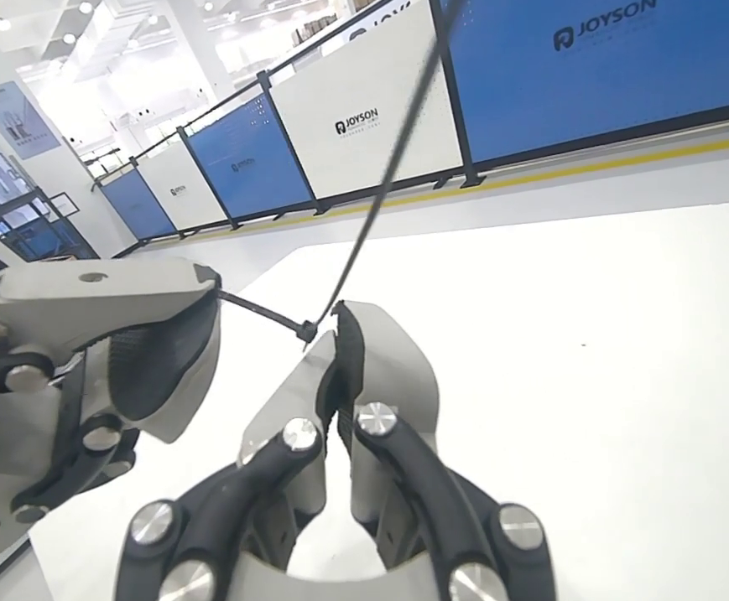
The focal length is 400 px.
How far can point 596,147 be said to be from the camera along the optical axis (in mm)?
2088

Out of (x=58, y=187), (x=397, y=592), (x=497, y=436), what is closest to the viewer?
(x=397, y=592)

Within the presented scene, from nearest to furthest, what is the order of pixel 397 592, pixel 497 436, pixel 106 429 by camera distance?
pixel 397 592
pixel 106 429
pixel 497 436

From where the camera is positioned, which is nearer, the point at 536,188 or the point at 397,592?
the point at 397,592

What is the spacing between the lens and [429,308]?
0.42 meters

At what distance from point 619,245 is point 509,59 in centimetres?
209.9

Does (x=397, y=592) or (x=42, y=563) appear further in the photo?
(x=42, y=563)

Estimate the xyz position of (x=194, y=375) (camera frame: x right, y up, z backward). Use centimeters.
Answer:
(-4.5, -2.0, -9.8)

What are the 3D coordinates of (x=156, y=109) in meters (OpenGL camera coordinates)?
(-2.830, 2.595, -5.309)

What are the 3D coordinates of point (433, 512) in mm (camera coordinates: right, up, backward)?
(13, -39, -67)

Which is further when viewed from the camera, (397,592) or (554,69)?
(554,69)

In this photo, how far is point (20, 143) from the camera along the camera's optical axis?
3.38 meters

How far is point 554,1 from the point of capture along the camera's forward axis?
1.87m

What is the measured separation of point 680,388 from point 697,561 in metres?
0.11

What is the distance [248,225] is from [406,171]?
1.74m

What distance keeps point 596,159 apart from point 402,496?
7.737 feet

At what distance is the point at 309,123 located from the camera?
2.83m

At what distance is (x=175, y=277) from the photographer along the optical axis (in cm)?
10.2

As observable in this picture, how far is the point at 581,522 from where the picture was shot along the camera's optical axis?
19.6 cm

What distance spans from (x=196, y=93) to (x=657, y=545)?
6.53m

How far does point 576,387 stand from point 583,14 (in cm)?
219.8

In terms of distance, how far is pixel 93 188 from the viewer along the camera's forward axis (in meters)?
4.21

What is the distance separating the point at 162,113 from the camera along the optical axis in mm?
5314
